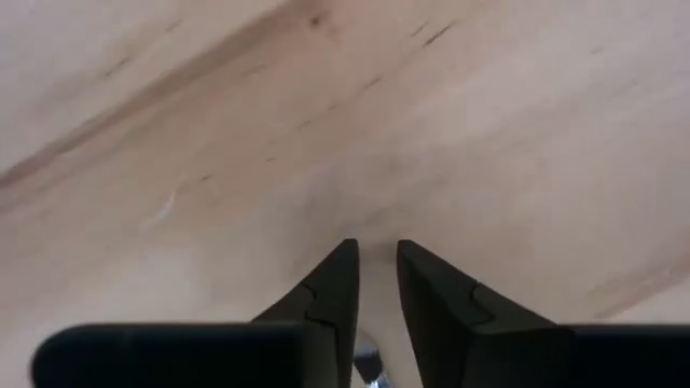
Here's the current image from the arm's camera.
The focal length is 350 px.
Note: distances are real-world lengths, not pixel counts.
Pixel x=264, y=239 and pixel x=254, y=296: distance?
Approx. 2.0cm

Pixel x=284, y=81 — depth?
Approx. 10.5cm

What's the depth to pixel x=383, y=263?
Approx. 11.4cm

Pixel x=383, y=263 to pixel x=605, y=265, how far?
Approx. 7.9cm

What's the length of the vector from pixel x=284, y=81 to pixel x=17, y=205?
Approx. 9.2cm

